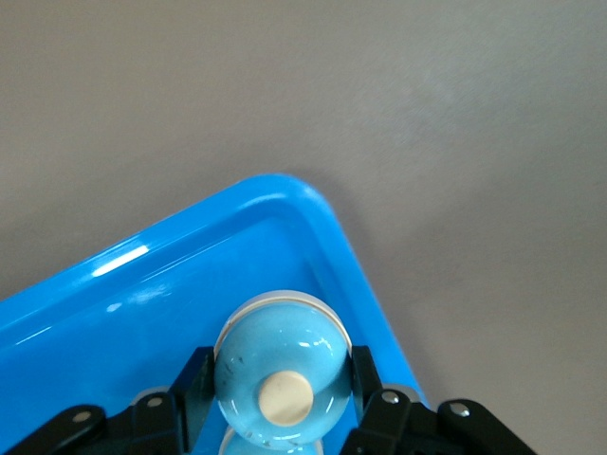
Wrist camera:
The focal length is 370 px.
How much more remote from the camera is the spot at pixel [565, 401] than the spot at pixel [90, 440], in m? Answer: 0.138
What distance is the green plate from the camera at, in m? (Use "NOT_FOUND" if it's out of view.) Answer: NOT_FOUND
Where in the image do you see the domed light-blue bell, and how far from the camera (in m)? (Use "NOT_FOUND" if it's out of view.) Answer: [278, 371], 0.133 m
